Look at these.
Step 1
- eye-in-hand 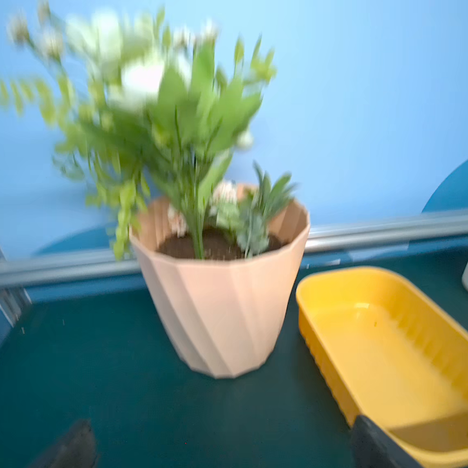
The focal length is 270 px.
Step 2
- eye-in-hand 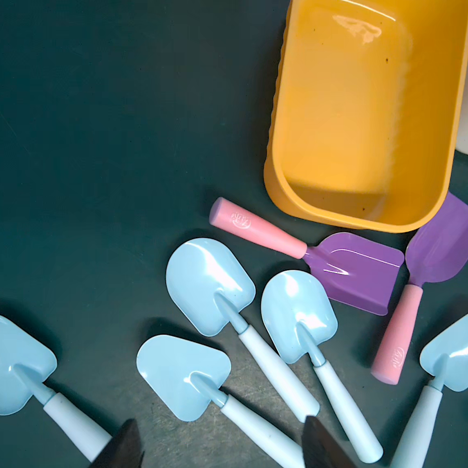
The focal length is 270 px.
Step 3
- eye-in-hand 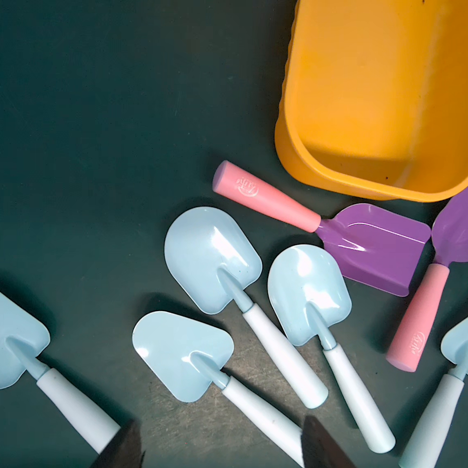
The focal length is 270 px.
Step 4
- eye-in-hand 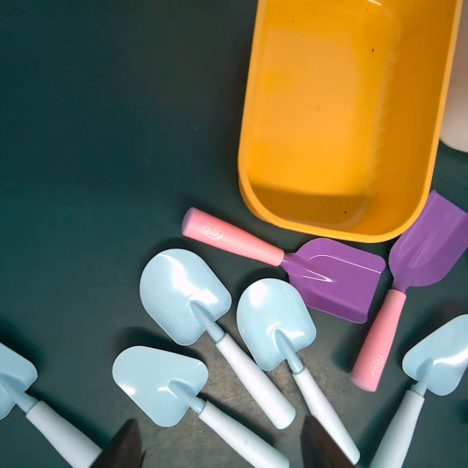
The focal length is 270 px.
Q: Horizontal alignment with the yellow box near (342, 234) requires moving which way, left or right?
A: right
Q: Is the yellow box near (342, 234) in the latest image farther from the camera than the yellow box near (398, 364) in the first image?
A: no
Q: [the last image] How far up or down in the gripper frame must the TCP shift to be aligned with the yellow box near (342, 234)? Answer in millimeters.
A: 2 millimeters up
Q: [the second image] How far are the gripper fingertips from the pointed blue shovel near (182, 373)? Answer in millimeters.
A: 180 millimeters
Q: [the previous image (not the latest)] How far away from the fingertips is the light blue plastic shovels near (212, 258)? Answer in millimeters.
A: 157 millimeters
